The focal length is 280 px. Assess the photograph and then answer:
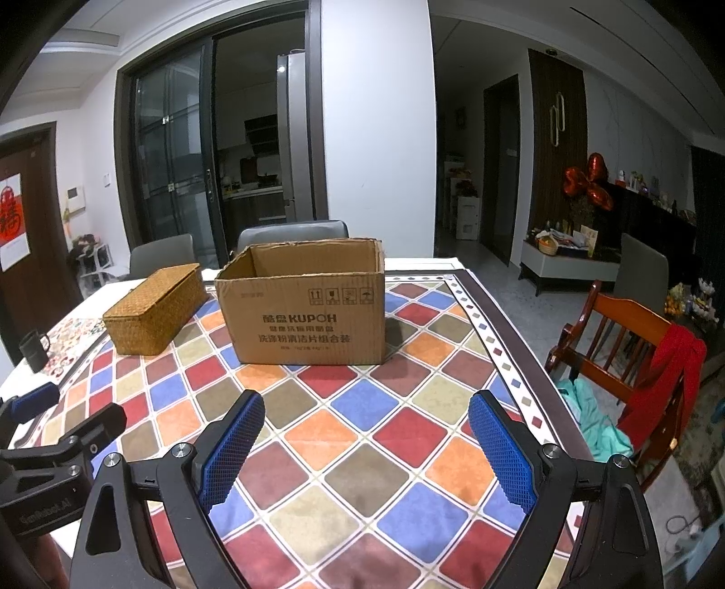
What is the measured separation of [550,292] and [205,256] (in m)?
2.850

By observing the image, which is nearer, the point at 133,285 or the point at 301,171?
the point at 133,285

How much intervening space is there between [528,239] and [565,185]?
663 mm

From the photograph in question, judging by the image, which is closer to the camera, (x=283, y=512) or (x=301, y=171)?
(x=283, y=512)

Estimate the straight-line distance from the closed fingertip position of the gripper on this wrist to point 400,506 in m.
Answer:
0.180

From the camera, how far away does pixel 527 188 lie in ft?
6.798

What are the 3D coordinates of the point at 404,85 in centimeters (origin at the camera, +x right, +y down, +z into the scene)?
(19.4, -116.9, 108.6)

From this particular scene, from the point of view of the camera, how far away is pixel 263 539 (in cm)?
18.5

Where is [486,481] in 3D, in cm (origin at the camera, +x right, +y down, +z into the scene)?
(12.6, 17.7, 23.4)

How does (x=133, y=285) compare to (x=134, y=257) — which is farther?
(x=134, y=257)

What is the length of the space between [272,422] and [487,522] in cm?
27.2

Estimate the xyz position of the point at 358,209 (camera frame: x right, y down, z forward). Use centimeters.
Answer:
(-4.5, -55.3, 144.1)

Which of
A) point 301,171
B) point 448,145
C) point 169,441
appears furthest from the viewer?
point 448,145

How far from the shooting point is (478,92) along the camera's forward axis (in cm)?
252.6

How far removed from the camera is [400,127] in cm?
121.1

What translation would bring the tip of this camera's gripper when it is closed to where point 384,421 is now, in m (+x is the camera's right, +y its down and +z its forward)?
(0.019, 0.095, 0.189)

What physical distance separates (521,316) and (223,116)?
407.9cm

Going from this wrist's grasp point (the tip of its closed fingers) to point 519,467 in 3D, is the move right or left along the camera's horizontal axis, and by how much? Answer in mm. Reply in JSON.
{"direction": "right", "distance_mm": 44}

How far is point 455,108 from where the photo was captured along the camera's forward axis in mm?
3150

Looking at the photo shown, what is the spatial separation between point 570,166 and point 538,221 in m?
0.662

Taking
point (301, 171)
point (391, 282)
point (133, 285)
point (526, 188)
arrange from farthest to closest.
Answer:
point (526, 188), point (301, 171), point (133, 285), point (391, 282)

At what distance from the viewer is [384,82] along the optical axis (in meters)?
1.077

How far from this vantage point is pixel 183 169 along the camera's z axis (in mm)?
1360

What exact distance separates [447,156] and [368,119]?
9.170ft

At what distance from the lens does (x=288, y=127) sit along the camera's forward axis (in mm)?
1389

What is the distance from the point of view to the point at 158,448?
0.844 ft

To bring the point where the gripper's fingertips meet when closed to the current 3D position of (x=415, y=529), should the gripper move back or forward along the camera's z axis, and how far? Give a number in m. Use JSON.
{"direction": "forward", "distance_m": 0.069}
